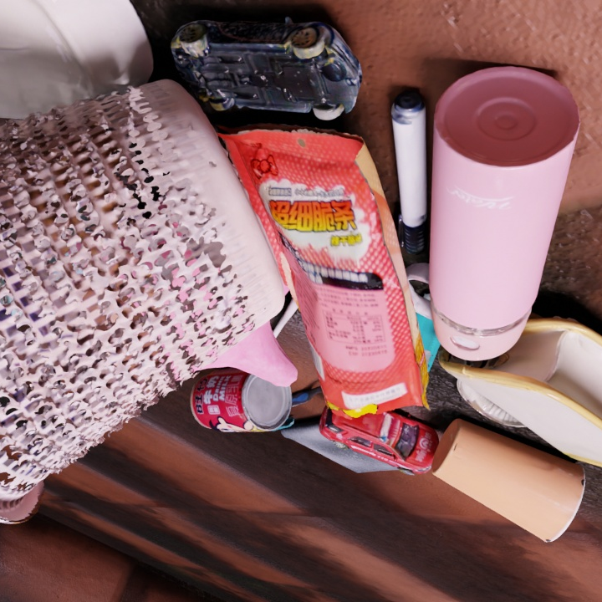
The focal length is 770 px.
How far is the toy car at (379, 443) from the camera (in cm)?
75.7
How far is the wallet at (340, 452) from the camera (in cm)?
88.9
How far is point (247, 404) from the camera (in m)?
0.761
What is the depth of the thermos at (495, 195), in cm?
43.4
